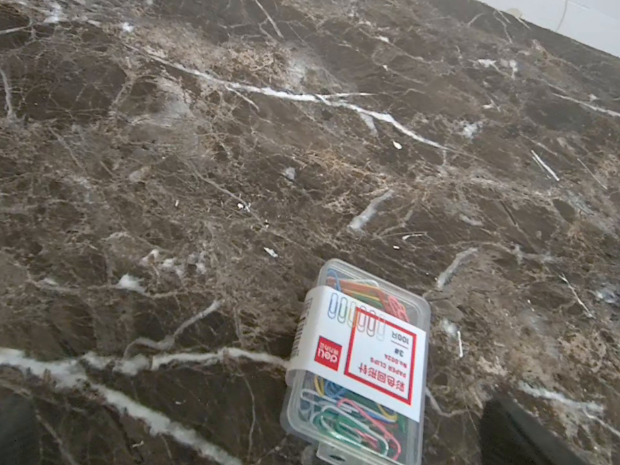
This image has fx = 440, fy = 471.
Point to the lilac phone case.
I can't spot any lilac phone case.

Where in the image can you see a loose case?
(356, 367)

